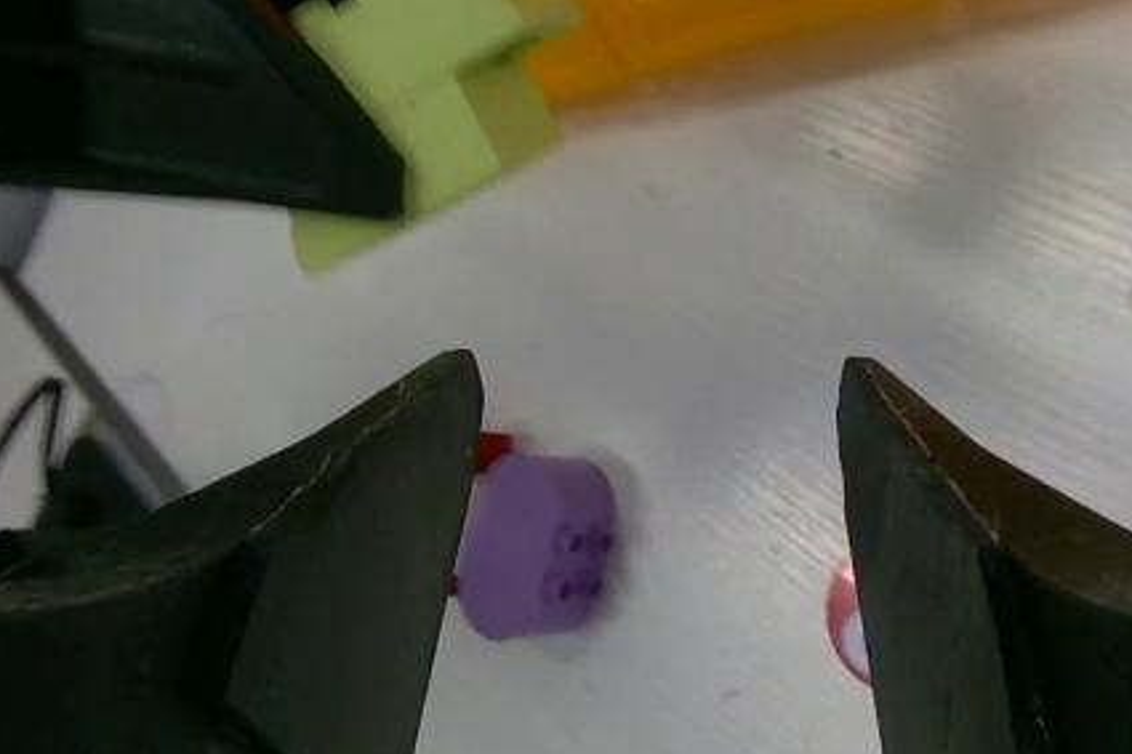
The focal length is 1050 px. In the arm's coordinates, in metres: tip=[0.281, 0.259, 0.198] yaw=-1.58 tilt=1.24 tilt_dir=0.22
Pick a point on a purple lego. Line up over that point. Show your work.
Purple lego: pixel (544, 512)
Going straight down, the gripper lands at: (1038, 469)
Offset right in the image ≈ -0.157 m
Offset up in the image ≈ -0.009 m
Image right, in the arm's axes = (cos(yaw), sin(yaw)) = (cos(-1.58), sin(-1.58)) = (-0.009, -1.000)
Image up, in the arm's axes = (-sin(yaw), cos(yaw)) = (1.000, -0.009)
Move = offset right × image right + offset up × image up = -0.157 × (-0.009, -1.000) + (-0.009) × (1.000, -0.009) = (-0.008, 0.157) m
New position = tip + move = (0.281, 0.259) + (-0.008, 0.157) = (0.273, 0.416) m
Length of the move = √((-0.008)² + 0.157²) = 0.157 m
Lined up before moving (within 0.02 m)? 0.157 ≥ 0.02, so no
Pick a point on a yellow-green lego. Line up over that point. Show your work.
Yellow-green lego: pixel (424, 41)
Going straight down, the gripper lands at: (1038, 469)
Offset right in the image ≈ -0.043 m
Offset up in the image ≈ 0.061 m
Image right, in the arm's axes = (cos(yaw), sin(yaw)) = (cos(-1.58), sin(-1.58)) = (-0.009, -1.000)
Image up, in the arm's axes = (-sin(yaw), cos(yaw)) = (1.000, -0.009)
Move = offset right × image right + offset up × image up = -0.043 × (-0.009, -1.000) + 0.061 × (1.000, -0.009) = (0.061, 0.042) m
New position = tip + move = (0.281, 0.259) + (0.061, 0.042) = (0.342, 0.301) m
Length of the move = √(0.061² + 0.042²) = 0.074 m
Lined up before moving (within 0.02 m)? 0.074 ≥ 0.02, so no
